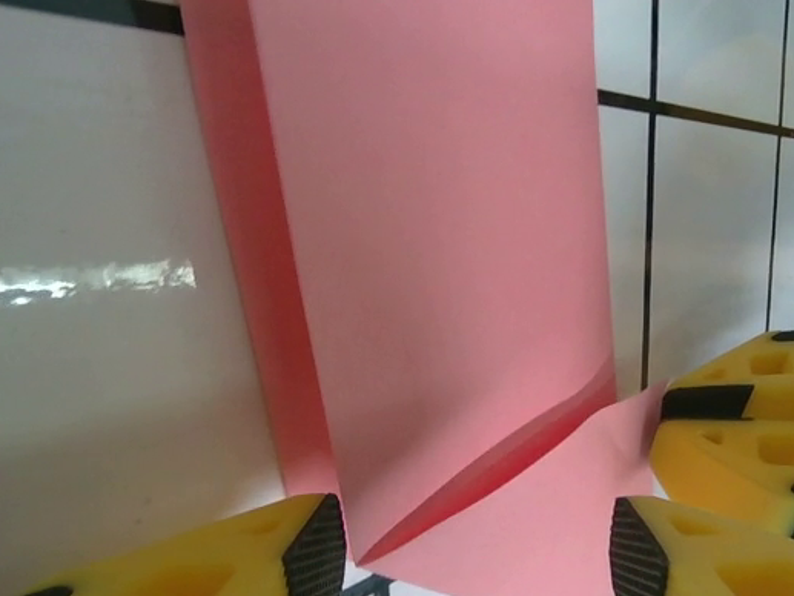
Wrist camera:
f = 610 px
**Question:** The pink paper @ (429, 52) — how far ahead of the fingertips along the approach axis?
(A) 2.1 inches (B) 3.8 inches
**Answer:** A

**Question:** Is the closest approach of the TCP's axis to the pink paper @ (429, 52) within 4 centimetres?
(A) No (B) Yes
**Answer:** A

